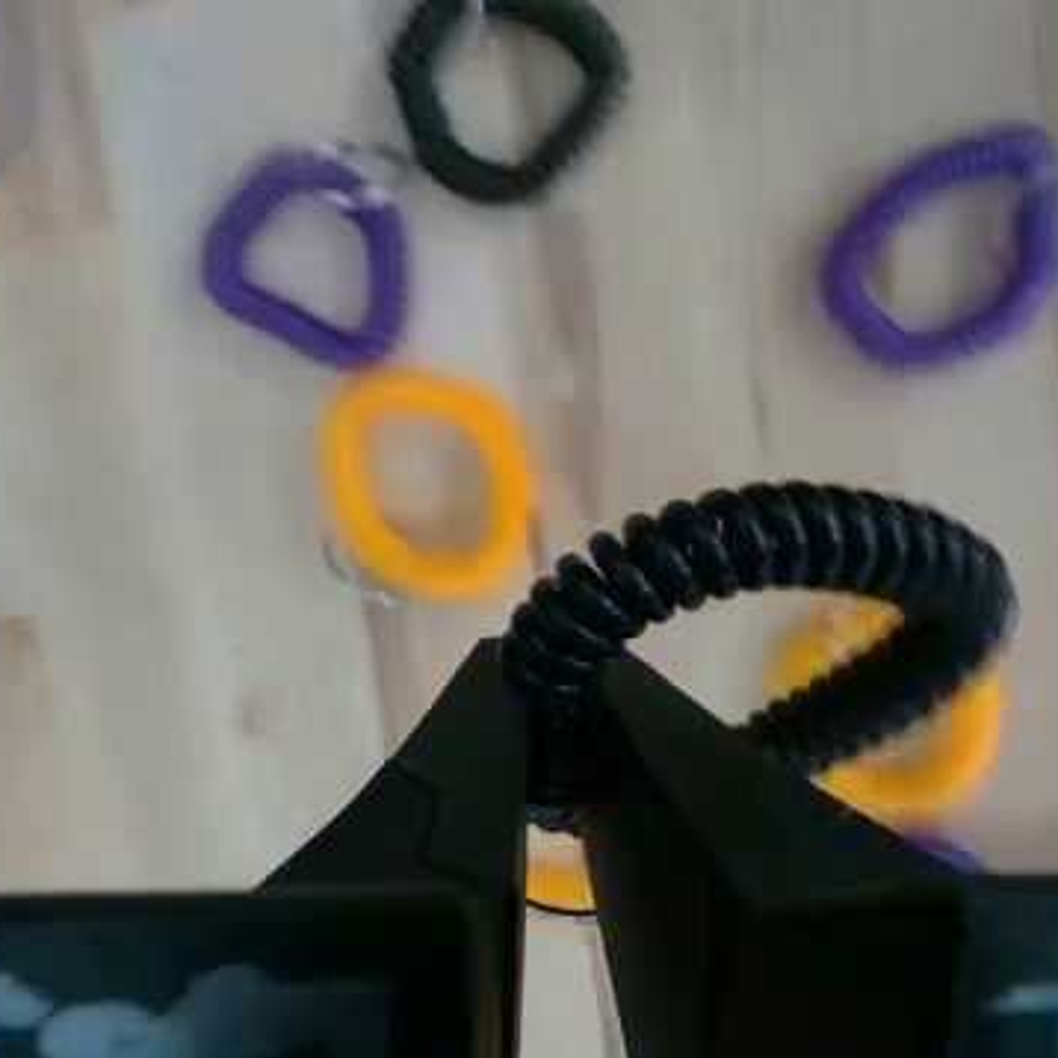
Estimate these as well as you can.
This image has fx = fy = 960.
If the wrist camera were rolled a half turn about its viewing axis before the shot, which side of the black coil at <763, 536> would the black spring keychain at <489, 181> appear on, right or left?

right

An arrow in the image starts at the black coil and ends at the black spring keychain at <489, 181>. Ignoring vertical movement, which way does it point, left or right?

left

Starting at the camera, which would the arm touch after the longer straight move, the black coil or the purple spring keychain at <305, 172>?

the purple spring keychain

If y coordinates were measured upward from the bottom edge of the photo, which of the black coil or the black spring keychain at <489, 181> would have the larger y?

the black spring keychain

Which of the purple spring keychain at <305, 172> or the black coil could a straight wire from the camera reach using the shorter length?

the black coil

